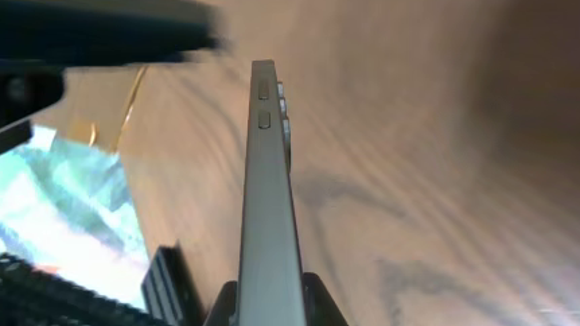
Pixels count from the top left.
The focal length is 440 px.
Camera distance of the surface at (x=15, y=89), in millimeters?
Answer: The surface at (x=15, y=89) sits about 142 mm away.
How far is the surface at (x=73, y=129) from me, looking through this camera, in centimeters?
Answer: 71.6 cm or so.
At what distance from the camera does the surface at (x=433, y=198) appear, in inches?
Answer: Depth: 9.3 in.
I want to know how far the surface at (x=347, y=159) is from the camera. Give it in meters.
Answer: 0.294 m, roughly.
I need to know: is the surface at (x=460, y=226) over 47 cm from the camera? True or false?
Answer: False
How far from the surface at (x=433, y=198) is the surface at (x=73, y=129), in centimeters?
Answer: The distance is about 65.9 cm.
